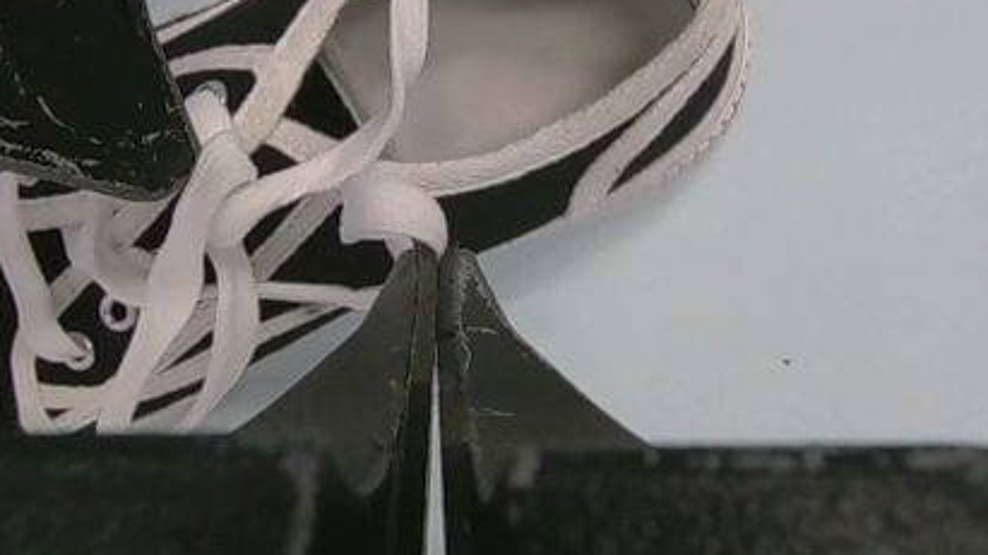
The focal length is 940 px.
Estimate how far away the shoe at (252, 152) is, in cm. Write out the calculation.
True span ≈ 7.4 cm
Edges: (183, 17), (335, 314)
Span in pixels = √((335 - 183)² + (314 - 17)²) = 334 px
Distance from the camera = focal length · true span / span in pixels = 940 · 7.4 / 334 = 20.8 cm
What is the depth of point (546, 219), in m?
0.20
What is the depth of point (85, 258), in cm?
20.0
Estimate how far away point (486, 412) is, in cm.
8.6
